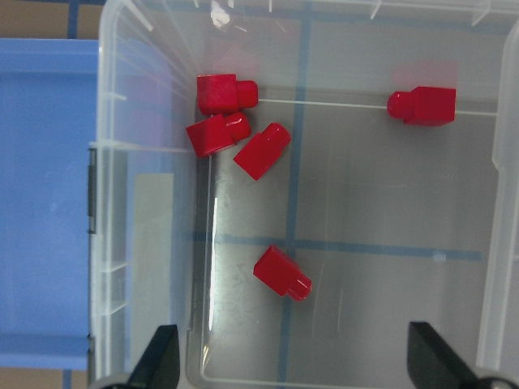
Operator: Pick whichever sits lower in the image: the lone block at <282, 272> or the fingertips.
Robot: The fingertips
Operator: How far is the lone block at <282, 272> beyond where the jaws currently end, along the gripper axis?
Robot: 20.6 centimeters
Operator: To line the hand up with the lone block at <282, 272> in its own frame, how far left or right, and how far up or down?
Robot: Right by 0.7 centimeters, down by 4.2 centimeters
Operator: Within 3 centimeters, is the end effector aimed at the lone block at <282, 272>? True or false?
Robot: False
